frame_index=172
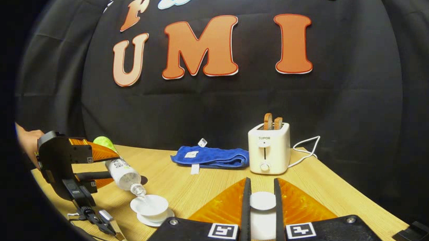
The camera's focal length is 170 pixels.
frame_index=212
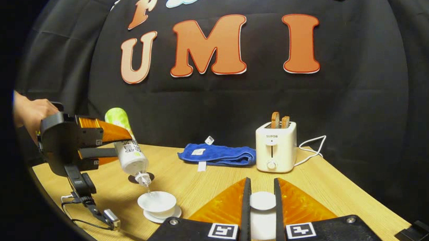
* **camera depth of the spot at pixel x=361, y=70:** 43.7 centimetres.
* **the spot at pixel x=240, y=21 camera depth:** 60.6 centimetres.
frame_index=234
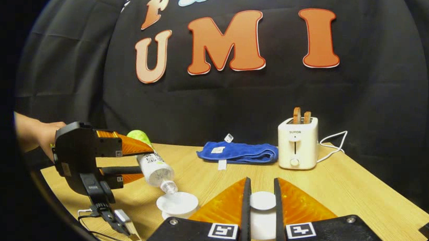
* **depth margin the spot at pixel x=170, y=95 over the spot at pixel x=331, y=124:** 27.7 centimetres.
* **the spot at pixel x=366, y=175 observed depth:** 27.6 centimetres.
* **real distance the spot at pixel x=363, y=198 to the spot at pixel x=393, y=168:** 42.6 centimetres.
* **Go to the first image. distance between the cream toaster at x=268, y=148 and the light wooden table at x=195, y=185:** 25.5 centimetres.
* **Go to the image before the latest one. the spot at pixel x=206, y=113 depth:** 76.8 centimetres.
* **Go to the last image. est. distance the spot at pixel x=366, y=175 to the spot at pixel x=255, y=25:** 73.1 centimetres.
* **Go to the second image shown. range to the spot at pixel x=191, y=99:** 77.3 centimetres.
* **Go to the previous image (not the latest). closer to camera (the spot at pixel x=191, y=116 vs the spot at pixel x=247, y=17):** The spot at pixel x=247, y=17.
